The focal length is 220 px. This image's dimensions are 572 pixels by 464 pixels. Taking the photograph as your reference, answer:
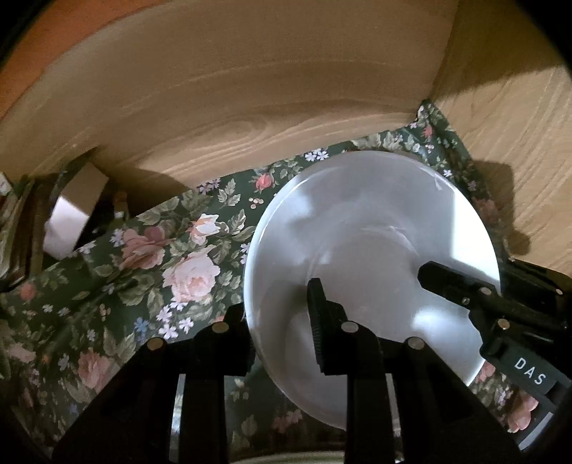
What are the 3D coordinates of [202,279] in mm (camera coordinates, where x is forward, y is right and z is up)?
(176, -71, -43)

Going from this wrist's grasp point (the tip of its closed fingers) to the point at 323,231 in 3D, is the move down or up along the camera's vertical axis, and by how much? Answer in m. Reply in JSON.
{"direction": "up", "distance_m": 0.034}

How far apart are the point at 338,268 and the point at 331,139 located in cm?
19.4

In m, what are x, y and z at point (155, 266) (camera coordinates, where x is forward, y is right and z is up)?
(0.185, -0.127, -0.036)

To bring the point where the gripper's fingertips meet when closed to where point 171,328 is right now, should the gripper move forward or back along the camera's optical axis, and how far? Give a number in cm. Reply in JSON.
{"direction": "forward", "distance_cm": 2.1}

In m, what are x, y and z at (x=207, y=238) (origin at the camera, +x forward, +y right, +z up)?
(0.205, -0.077, -0.009)

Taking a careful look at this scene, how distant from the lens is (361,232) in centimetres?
13.6

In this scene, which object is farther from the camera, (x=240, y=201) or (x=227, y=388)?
(x=240, y=201)

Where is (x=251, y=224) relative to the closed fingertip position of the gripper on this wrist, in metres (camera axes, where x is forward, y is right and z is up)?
(0.086, -0.034, 0.040)

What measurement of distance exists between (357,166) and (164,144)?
0.18 m

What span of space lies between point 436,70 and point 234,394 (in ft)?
1.42

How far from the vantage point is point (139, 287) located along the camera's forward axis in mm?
169

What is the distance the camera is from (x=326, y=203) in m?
0.12

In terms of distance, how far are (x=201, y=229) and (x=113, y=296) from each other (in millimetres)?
120

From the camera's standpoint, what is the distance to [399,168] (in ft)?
0.38

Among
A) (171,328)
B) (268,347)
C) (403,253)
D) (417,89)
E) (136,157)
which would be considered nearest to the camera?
(268,347)

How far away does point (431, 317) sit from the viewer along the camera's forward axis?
0.11 metres

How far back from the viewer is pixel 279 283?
0.346ft

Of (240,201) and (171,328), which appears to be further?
(240,201)

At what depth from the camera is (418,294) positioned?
120 millimetres

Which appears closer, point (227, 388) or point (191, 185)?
point (227, 388)

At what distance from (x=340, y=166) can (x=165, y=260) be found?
178mm

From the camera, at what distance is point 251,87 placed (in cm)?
17.0

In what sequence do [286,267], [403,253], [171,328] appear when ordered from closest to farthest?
[286,267] → [403,253] → [171,328]

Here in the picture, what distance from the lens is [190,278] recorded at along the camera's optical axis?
176mm

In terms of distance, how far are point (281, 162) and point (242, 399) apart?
24.2 centimetres

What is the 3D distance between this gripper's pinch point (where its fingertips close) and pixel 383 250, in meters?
0.07
